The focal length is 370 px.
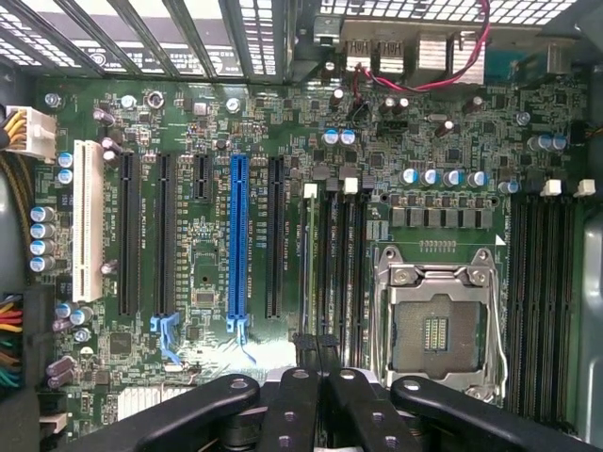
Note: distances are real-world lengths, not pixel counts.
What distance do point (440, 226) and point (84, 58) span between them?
209 millimetres

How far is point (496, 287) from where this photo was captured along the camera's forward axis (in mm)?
219

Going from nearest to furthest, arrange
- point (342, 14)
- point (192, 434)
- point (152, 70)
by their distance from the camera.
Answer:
1. point (192, 434)
2. point (342, 14)
3. point (152, 70)

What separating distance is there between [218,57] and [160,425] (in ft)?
0.534

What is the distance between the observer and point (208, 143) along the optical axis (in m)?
0.210

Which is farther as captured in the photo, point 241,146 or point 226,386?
point 241,146

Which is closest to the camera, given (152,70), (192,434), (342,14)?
(192,434)

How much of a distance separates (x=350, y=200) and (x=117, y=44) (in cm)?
13.6

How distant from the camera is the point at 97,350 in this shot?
0.210 metres

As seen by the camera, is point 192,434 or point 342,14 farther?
point 342,14

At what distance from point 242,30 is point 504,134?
0.162m

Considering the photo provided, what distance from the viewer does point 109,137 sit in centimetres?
20.5

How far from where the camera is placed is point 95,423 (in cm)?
21.1

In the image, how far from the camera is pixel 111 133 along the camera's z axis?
0.205 m

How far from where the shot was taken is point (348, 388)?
100 mm

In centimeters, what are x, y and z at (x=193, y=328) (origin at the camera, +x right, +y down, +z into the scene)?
(-6.1, 5.6, 21.2)

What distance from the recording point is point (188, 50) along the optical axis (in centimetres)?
17.4

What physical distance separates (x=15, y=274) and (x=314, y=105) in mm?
189

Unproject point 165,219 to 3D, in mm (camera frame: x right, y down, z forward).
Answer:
(-76, -6, 207)

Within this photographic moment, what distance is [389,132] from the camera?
0.214 m

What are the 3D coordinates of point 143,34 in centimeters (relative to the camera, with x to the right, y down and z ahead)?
(-6.8, -8.5, 15.9)

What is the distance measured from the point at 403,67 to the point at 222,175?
116mm

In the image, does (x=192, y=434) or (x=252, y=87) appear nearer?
(x=192, y=434)
